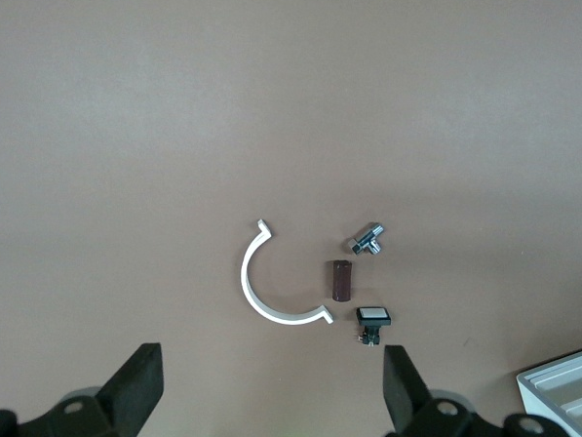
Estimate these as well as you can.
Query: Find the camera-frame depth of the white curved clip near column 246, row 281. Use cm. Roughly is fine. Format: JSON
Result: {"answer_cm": 59}
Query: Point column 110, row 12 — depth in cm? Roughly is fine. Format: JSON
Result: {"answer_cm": 53}
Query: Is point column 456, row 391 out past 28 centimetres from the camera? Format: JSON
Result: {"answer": true}
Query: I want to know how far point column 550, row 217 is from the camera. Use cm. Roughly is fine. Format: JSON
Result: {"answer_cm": 60}
